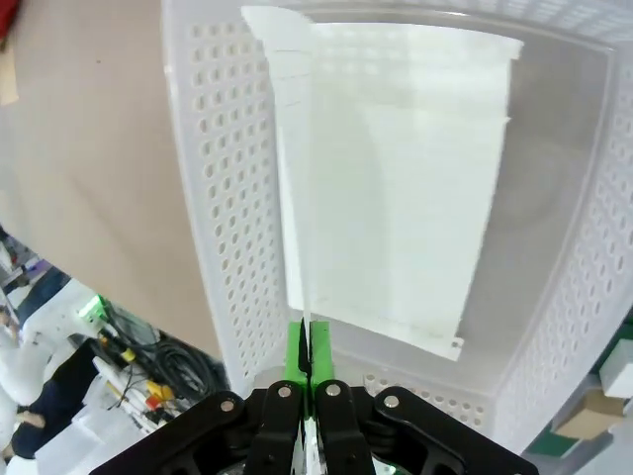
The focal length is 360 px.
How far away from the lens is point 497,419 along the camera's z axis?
0.758 ft

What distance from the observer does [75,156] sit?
1.140ft

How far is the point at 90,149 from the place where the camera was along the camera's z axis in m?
0.326

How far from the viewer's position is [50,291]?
240.1cm

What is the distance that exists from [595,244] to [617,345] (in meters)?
1.048

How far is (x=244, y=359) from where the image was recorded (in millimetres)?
263

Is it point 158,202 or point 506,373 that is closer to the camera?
point 506,373

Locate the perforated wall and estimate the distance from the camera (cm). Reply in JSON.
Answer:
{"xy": [223, 198], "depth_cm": 19.7}

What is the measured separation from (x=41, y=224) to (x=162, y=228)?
0.399 m

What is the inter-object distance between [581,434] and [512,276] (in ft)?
4.119

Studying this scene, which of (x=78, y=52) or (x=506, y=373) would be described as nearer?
(x=506, y=373)

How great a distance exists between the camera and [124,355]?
32.09 inches

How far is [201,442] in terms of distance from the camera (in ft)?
0.262

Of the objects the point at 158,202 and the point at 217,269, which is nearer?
the point at 217,269

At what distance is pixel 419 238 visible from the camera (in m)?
0.212

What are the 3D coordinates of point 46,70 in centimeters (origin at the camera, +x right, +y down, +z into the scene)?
(-31.9, -20.7, 30.0)

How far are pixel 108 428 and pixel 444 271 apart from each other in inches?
48.26

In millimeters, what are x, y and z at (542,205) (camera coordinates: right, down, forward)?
(123, -22, 168)

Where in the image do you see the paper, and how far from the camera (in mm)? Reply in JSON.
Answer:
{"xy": [396, 178], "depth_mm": 199}
